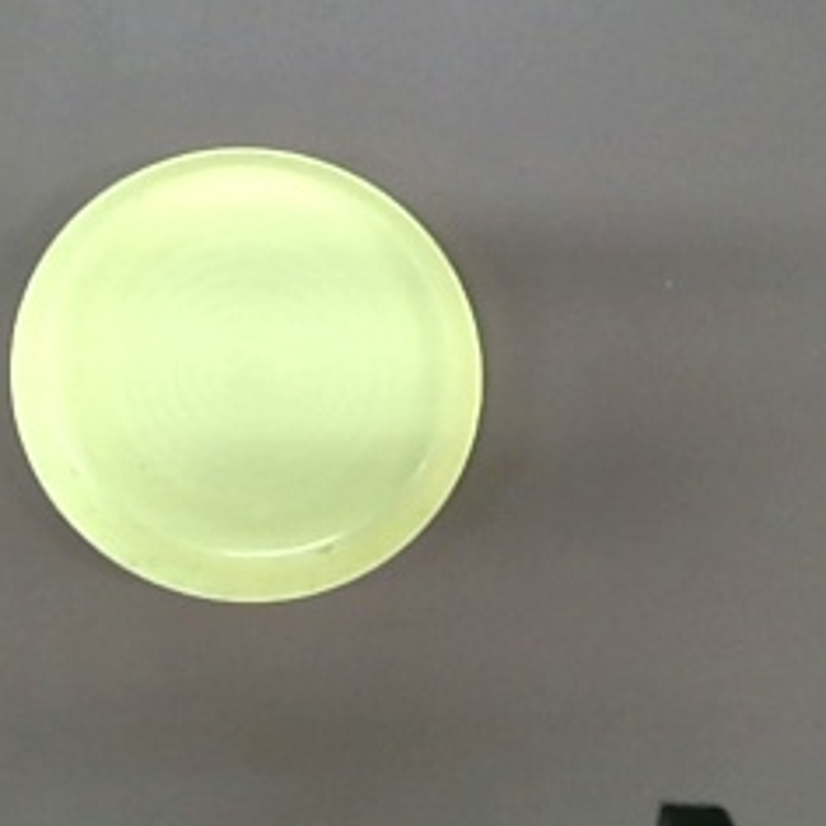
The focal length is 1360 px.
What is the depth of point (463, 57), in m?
0.512
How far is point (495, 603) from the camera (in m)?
0.565
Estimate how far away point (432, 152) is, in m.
0.521
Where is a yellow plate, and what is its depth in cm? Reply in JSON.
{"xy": [246, 369], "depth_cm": 54.0}
